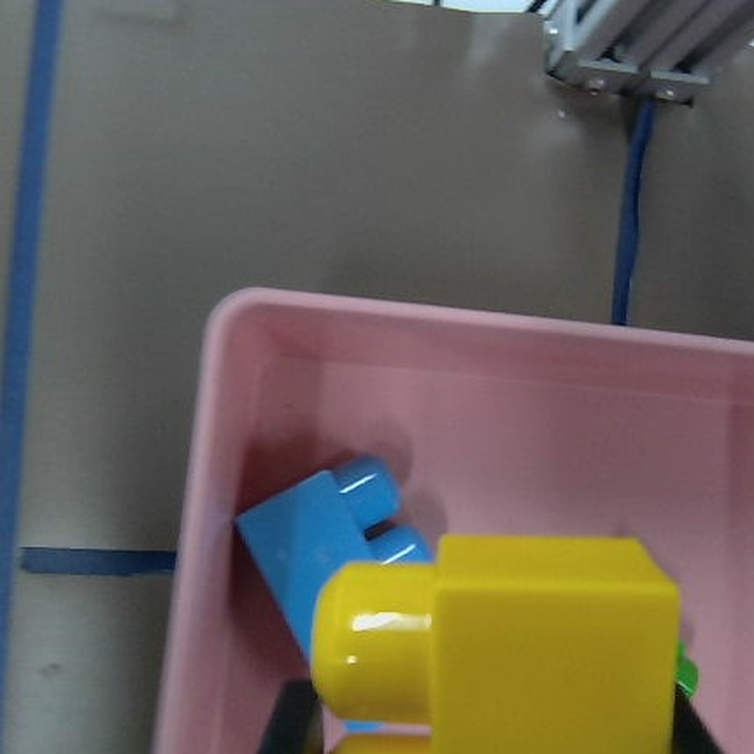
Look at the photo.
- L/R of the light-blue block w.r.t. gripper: left
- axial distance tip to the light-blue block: 14.0 centimeters
